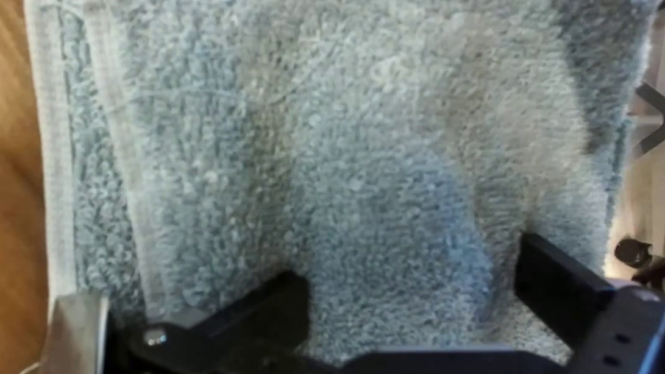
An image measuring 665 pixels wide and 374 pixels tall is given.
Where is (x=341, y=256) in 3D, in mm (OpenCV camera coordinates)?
(3, 22, 142)

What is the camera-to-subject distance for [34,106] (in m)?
0.112

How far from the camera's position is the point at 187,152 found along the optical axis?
4.79 inches

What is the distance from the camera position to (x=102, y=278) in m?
0.120

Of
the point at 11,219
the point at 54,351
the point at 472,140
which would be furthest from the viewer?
the point at 472,140

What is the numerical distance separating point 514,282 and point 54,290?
0.465 ft

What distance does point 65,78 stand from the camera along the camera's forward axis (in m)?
0.112

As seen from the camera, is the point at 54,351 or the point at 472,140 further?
the point at 472,140

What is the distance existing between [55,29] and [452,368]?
0.396 ft

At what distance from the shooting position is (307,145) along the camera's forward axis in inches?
5.17

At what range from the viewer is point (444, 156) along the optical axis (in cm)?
13.8

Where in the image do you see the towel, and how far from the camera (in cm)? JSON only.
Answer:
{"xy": [355, 119], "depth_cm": 13.0}

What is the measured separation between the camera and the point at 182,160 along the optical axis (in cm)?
12.2

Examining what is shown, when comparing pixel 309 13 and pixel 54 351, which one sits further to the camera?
pixel 309 13

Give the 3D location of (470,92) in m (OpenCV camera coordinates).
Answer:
(0.042, -0.029, 0.137)

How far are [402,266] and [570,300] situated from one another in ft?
0.159

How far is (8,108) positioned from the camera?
0.362 feet
